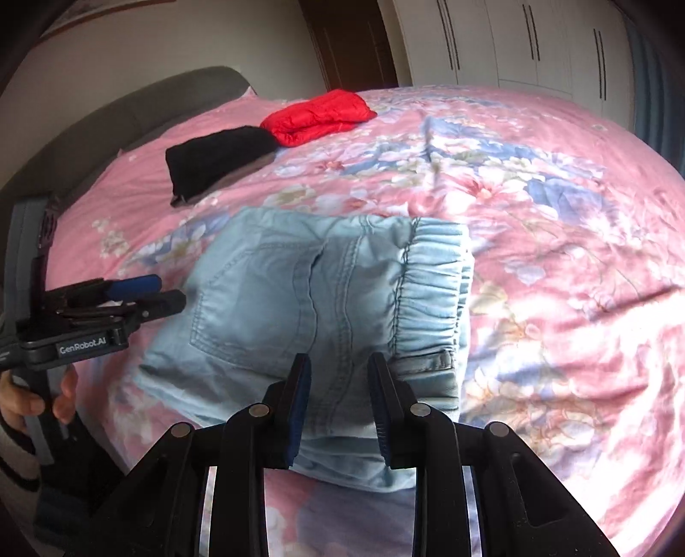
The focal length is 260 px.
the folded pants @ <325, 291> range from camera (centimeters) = 16
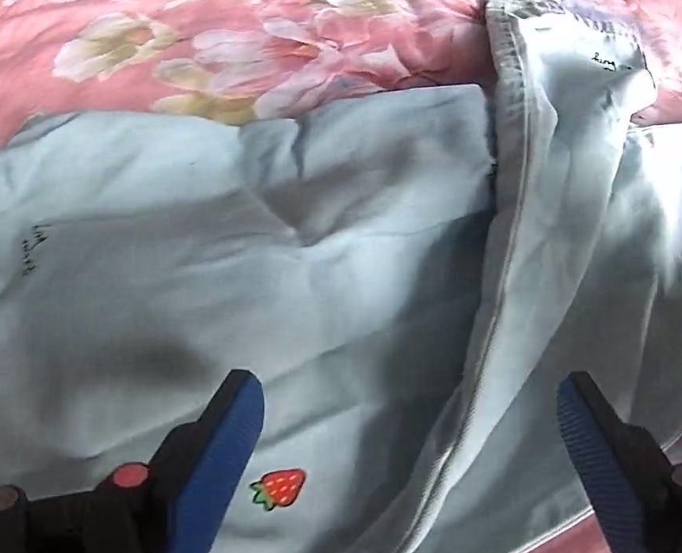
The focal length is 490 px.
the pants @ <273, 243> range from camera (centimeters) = 17
